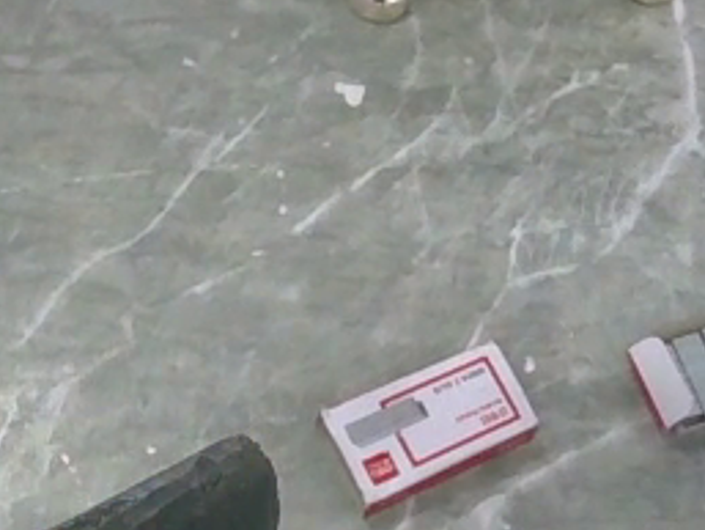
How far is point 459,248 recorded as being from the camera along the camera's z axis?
0.47 m

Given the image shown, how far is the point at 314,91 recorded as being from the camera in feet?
1.63

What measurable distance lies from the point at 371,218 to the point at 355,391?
0.07 m

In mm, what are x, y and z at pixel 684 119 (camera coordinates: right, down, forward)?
(145, -65, 507)

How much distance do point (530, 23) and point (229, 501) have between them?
420mm

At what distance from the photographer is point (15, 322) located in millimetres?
440

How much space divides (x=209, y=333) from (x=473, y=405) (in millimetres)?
98

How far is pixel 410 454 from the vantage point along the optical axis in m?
0.41

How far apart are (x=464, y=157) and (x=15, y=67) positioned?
0.17 meters

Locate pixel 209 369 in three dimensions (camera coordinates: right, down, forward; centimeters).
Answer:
(-4.8, 3.7, 43.7)

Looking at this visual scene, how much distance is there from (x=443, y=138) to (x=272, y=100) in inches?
2.70

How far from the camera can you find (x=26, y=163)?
0.47 metres

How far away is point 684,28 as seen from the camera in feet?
1.75

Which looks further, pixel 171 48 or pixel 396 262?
pixel 171 48

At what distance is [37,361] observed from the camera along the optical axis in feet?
1.43

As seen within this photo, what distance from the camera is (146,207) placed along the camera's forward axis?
1.529 feet

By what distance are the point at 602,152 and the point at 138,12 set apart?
194 mm

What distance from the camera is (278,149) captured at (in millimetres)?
482

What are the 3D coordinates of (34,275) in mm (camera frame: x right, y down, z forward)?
(-108, 5, 449)
